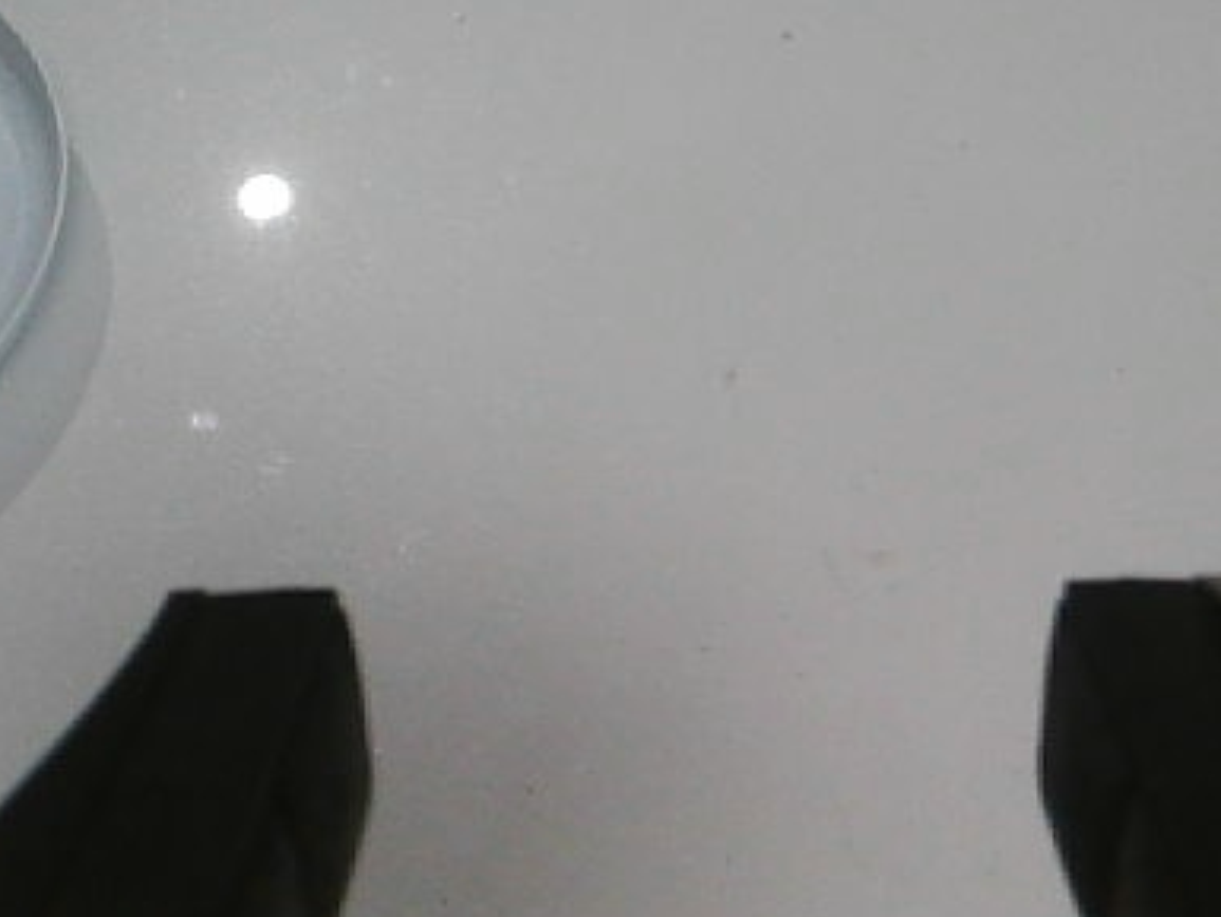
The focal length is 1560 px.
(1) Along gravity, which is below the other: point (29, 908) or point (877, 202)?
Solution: point (877, 202)
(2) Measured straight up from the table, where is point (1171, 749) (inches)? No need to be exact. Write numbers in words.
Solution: eleven inches
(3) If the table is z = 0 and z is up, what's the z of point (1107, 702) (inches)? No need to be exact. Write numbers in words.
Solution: eleven inches
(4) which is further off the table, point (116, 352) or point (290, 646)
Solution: point (290, 646)
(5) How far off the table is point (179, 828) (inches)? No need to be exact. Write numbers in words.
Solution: twelve inches
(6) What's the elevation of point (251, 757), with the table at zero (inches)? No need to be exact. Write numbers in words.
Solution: eleven inches
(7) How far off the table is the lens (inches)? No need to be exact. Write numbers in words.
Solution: fifteen inches
